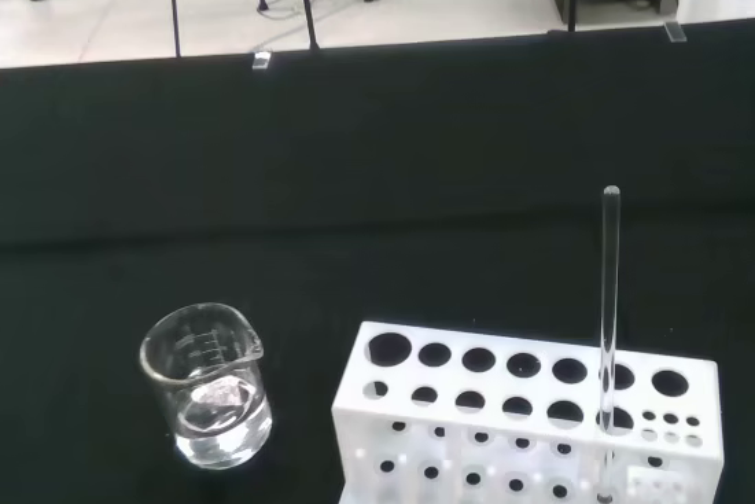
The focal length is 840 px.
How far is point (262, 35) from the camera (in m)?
2.581
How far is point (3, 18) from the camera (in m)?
2.763
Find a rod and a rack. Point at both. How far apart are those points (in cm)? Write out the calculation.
Rod: at (608, 305), depth ≈ 44.3 cm
Rack: at (529, 433), depth ≈ 48.4 cm
Offset in the image plane ≈ 8.7 cm
Depth offset = 48.4 - 44.3 = 4.1 cm
Total distance = sqrt(offset in the image plane^2 + depth offset^2) = sqrt(8.7^2 + 4.1^2) = 9.6 cm
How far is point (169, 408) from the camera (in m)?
0.540
